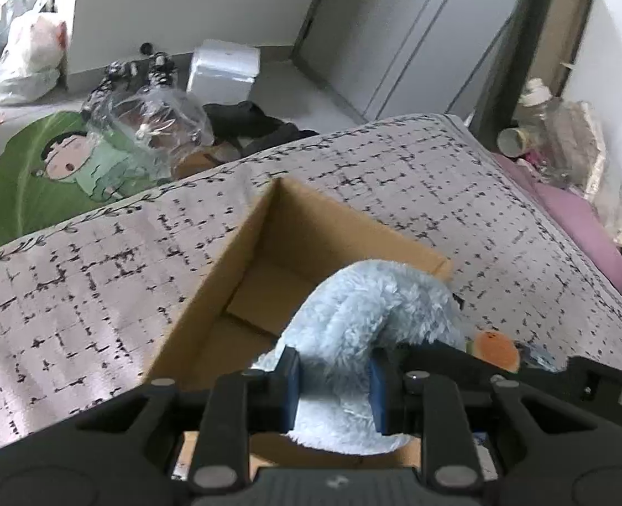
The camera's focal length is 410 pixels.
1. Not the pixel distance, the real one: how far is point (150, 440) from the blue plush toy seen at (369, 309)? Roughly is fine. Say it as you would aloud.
Three inches.
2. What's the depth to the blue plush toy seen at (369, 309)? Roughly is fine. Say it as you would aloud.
Five inches.
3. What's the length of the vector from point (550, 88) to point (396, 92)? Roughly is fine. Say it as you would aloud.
Twenty-one inches.
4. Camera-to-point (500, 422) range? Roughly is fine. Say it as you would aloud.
Three inches.
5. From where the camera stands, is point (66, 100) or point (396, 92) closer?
Point (66, 100).
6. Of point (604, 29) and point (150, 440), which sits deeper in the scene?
Point (604, 29).
